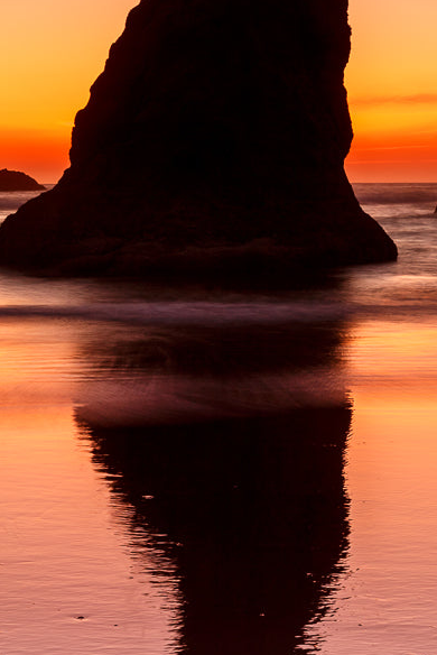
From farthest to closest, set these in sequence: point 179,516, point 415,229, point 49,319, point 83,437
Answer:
point 415,229 → point 49,319 → point 83,437 → point 179,516

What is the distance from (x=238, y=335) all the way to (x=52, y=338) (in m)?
2.74

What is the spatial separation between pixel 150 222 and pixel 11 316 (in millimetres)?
10675

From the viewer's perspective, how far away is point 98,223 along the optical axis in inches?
1233

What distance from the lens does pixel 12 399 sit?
38.2ft

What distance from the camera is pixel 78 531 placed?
6869mm

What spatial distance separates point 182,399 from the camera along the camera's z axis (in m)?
11.9

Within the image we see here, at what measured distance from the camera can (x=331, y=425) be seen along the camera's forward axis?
10320 mm

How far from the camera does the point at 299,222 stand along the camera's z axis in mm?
31657

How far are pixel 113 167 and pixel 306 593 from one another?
26950 mm

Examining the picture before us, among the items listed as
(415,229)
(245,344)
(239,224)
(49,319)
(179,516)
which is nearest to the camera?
(179,516)

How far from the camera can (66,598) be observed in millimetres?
5704

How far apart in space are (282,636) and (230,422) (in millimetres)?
5390

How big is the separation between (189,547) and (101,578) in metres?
0.72

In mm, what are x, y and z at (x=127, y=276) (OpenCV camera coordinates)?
(-2268, -1269, 29901)

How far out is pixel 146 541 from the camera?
22.0ft

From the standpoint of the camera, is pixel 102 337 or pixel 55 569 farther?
pixel 102 337

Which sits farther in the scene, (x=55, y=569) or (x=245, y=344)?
(x=245, y=344)

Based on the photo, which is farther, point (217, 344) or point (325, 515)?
point (217, 344)

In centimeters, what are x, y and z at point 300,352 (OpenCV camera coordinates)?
(108, 33, 1580)

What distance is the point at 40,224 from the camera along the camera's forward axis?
32266 millimetres

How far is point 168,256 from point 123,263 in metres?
1.16

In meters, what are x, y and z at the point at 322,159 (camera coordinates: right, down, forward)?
(2.83, -4.58, 32.71)
